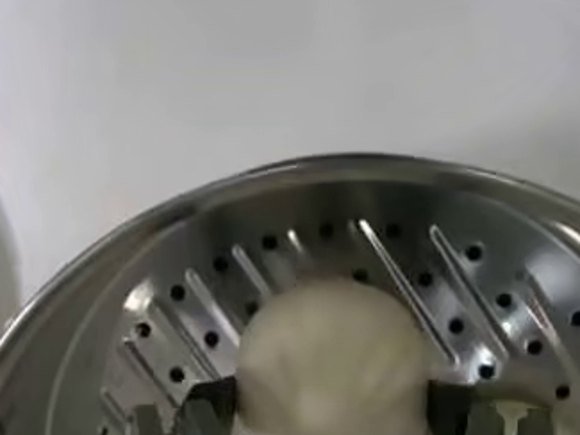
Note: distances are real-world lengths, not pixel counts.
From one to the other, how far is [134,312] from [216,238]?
50 mm

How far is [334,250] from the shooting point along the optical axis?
0.249 meters

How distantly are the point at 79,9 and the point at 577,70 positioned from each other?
327 mm

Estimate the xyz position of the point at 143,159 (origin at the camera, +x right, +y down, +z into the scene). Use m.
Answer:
(-0.098, -0.038, 0.399)

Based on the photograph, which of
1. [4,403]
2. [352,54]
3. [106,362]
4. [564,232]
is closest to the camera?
[4,403]

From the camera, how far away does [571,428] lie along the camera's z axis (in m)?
0.250

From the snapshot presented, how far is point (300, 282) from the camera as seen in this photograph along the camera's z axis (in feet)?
0.822

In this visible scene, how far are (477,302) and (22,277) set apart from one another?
1.026 feet

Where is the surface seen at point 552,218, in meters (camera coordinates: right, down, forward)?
(0.081, 0.000, 0.178)

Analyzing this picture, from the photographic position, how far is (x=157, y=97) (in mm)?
394

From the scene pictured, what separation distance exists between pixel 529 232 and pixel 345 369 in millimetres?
98

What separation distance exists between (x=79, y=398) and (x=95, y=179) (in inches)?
7.20

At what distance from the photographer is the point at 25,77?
15.61 inches

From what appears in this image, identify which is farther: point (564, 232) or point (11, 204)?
point (11, 204)

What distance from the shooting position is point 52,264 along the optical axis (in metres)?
0.408

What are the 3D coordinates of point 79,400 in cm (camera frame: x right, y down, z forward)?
(-9.4, 8.2, 25.7)

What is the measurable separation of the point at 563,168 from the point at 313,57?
181mm

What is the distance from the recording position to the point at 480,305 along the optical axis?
0.814 feet

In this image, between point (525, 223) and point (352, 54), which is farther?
point (352, 54)

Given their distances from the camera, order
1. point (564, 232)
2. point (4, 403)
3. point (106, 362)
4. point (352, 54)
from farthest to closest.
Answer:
point (352, 54), point (106, 362), point (564, 232), point (4, 403)

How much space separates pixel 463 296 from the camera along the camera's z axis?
24.8 centimetres

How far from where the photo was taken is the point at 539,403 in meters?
0.250
